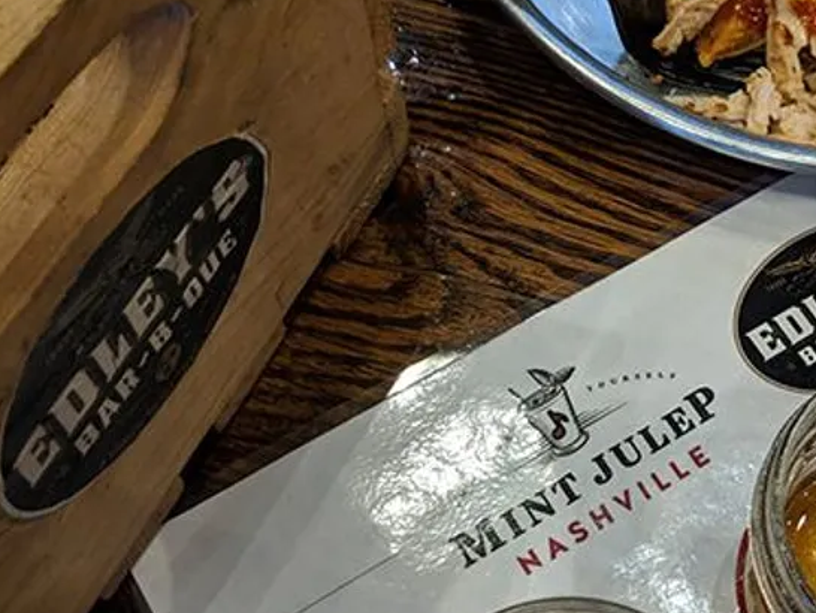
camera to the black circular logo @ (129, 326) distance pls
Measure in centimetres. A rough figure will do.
approximately 36 cm
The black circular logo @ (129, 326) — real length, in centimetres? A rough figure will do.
approximately 8 cm
